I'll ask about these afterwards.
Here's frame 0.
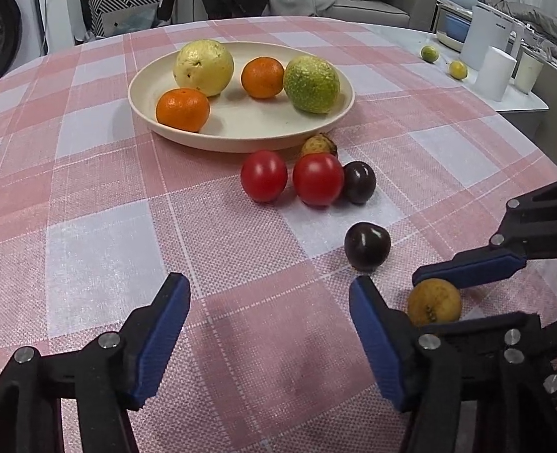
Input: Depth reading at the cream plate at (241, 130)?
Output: roughly 23.1 cm
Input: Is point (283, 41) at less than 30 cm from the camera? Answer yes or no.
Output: no
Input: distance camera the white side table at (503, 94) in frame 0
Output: roughly 59.4 cm
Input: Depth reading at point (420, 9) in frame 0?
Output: roughly 130.5 cm
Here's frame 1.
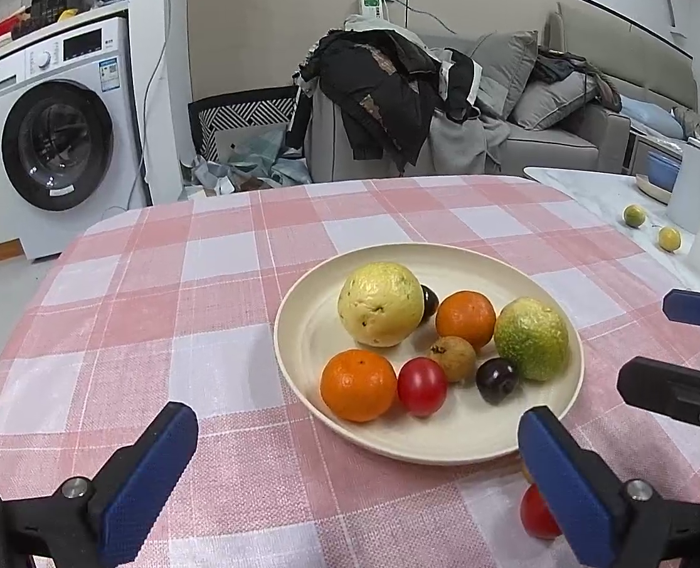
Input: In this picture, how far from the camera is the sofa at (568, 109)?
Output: roughly 140.0 cm
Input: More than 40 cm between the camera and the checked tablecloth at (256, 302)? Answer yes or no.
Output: no
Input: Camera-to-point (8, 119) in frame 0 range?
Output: roughly 22.8 cm
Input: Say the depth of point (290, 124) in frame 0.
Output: roughly 24.2 cm
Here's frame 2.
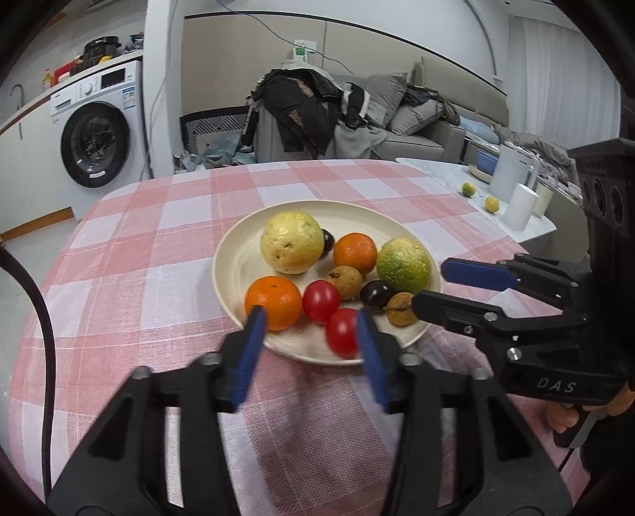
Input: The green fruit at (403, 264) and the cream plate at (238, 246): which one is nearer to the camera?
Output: the green fruit
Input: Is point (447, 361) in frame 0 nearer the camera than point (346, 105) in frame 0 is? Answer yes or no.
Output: yes
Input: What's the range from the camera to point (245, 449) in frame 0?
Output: roughly 10.2 cm
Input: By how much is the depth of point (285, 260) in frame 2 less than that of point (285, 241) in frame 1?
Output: 18.6 cm
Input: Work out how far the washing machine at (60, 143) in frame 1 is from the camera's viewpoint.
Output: roughly 112.1 cm
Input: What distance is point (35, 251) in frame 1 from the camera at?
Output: roughly 115.7 cm
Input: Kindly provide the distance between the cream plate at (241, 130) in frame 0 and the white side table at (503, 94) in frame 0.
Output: roughly 76.5 cm
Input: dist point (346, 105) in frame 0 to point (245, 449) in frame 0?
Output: roughly 24.7 cm
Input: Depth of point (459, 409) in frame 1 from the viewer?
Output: roughly 20.7 cm
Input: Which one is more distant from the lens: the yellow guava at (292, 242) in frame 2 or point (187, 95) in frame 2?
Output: point (187, 95) in frame 2
